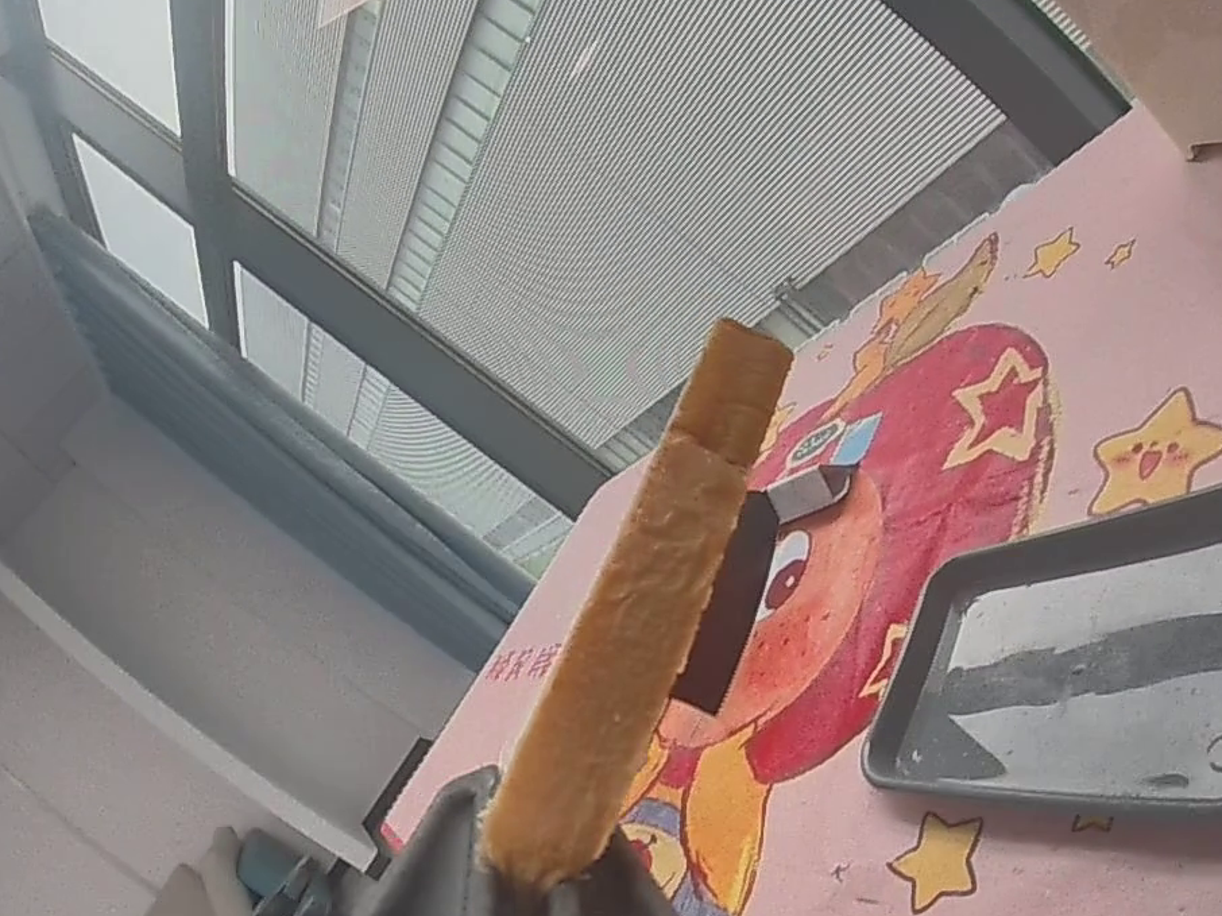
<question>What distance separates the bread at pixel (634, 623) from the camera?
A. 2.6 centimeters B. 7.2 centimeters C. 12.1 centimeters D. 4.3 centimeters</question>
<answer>B</answer>
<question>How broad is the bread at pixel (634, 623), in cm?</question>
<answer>1.3 centimeters.</answer>
